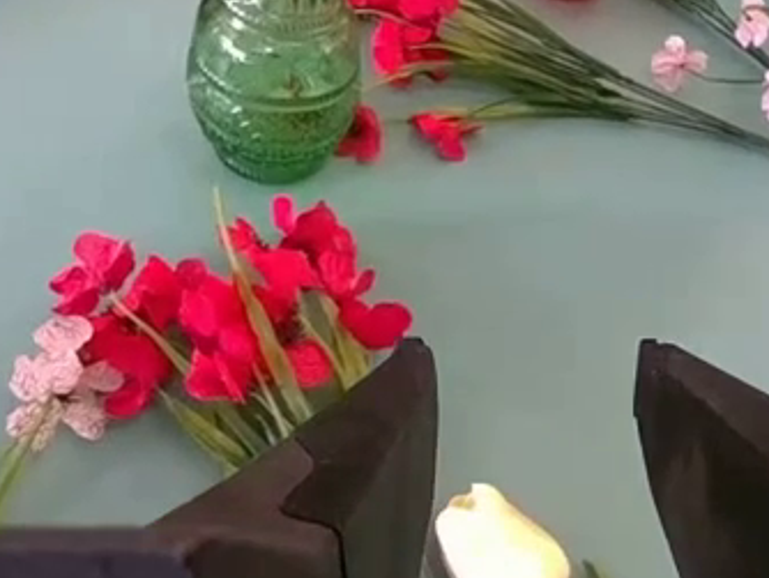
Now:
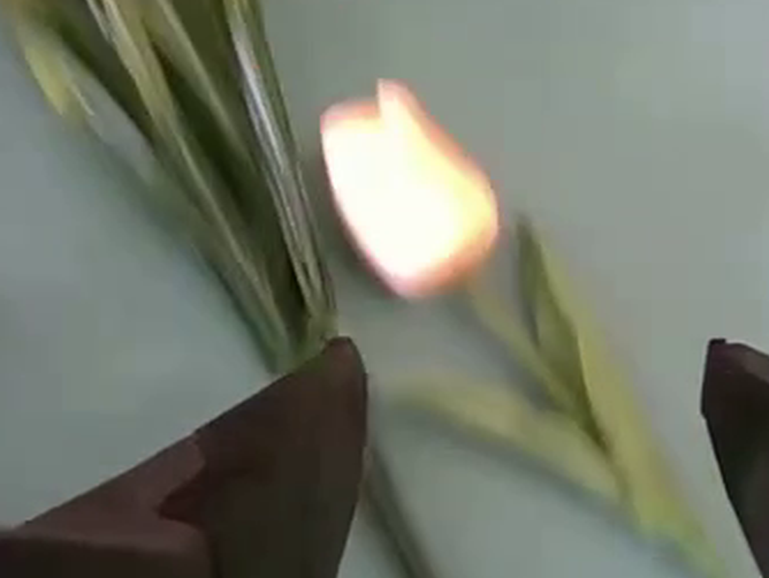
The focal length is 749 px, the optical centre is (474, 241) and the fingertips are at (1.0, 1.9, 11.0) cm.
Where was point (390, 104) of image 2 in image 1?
[484, 500]
